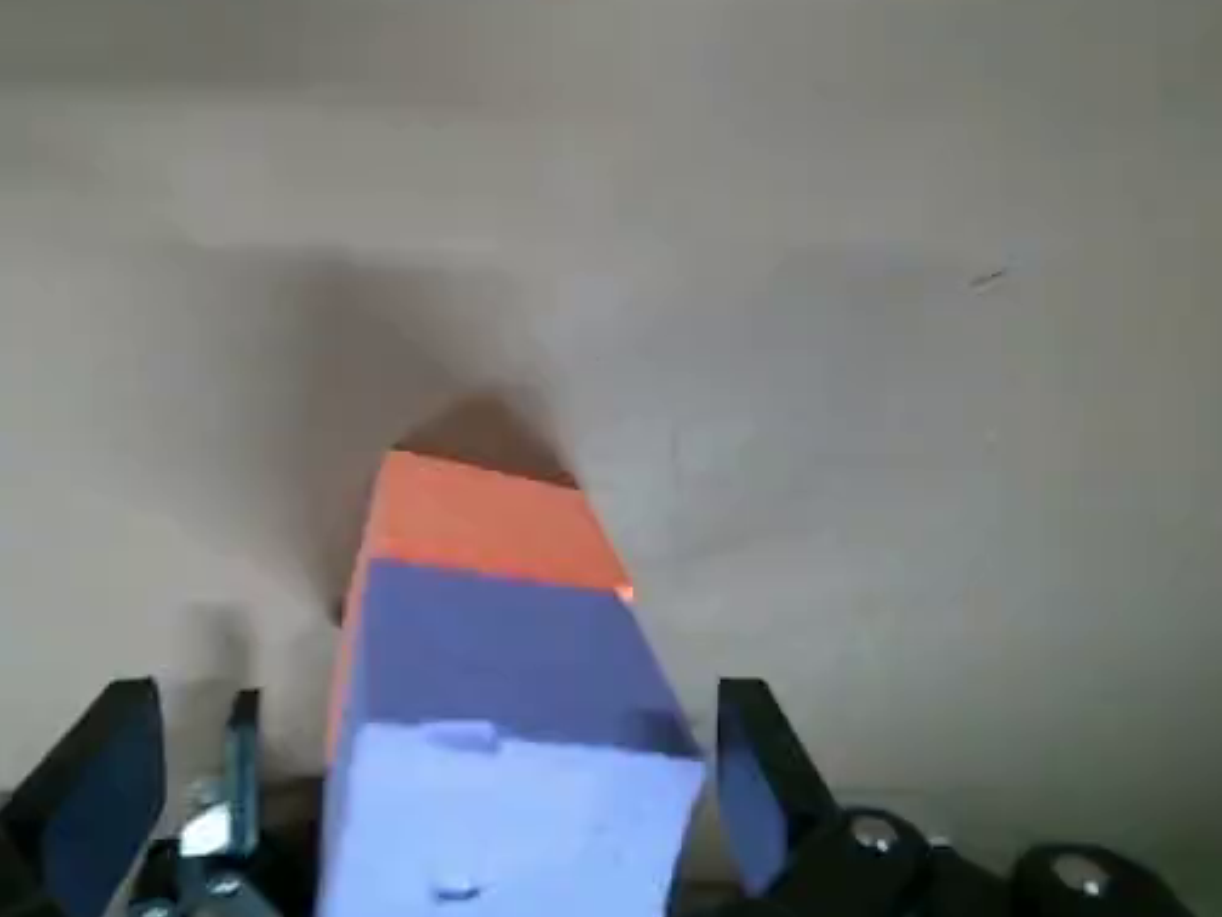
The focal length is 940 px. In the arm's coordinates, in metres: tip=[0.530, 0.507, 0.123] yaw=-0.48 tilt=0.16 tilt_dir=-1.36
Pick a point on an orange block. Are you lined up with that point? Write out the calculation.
Orange block: at (440, 513)
Going straight down, the gripper lands at: (448, 679)
Gap right in the image ≈ 0.002 m
Gap up in the image ≈ -0.002 m
Image right, in the arm's axes = (cos(yaw), sin(yaw)) = (cos(-0.48), sin(-0.48)) = (0.887, -0.462)
Image up, in the arm's axes = (-sin(yaw), cos(yaw)) = (0.462, 0.887)
Move = gap right × image right + gap up × image up = 0.002 × (0.887, -0.462) + (-0.002) × (0.462, 0.887) = (0.001, -0.003) m
New position = tip + move = (0.530, 0.507) + (0.001, -0.003) = (0.531, 0.504) m
Length of the move = √(0.001² + (-0.003)²) = 0.003 m
Lined up (within 0.02 m)? 0.003 < 0.02, so yes
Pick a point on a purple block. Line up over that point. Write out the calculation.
Purple block: at (515, 777)
Going straight down, the gripper lands at: (448, 679)
Gap right in the image ≈ 0.010 m
Gap up in the image ≈ -0.011 m
Image right, in the arm's axes = (cos(yaw), sin(yaw)) = (cos(-0.48), sin(-0.48)) = (0.887, -0.462)
Image up, in the arm's axes = (-sin(yaw), cos(yaw)) = (0.462, 0.887)
Move = gap right × image right + gap up × image up = 0.010 × (0.887, -0.462) + (-0.011) × (0.462, 0.887) = (0.004, -0.014) m
New position = tip + move = (0.530, 0.507) + (0.004, -0.014) = (0.534, 0.493) m
Length of the move = √(0.004² + (-0.014)²) = 0.015 m
Lined up already (within 0.02 m)? 0.015 < 0.02, so yes
